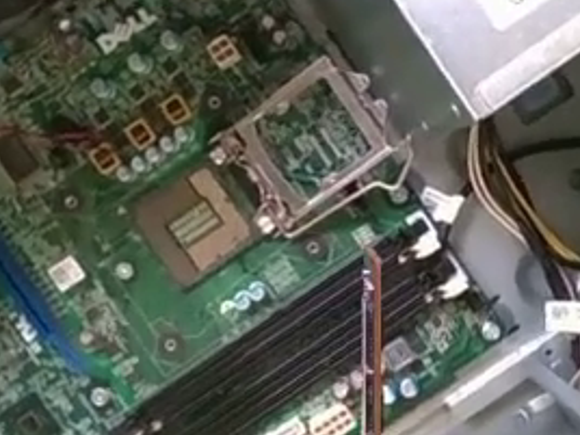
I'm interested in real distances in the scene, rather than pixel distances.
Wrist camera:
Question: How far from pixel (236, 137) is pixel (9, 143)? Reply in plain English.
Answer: That's roughly 3.8 inches.

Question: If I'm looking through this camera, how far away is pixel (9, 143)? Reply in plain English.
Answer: It's roughly 14.5 inches from the lens.

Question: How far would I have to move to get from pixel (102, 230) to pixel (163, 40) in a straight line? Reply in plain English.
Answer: I'd say 3.3 inches.

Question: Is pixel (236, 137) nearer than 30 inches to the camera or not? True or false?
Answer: true

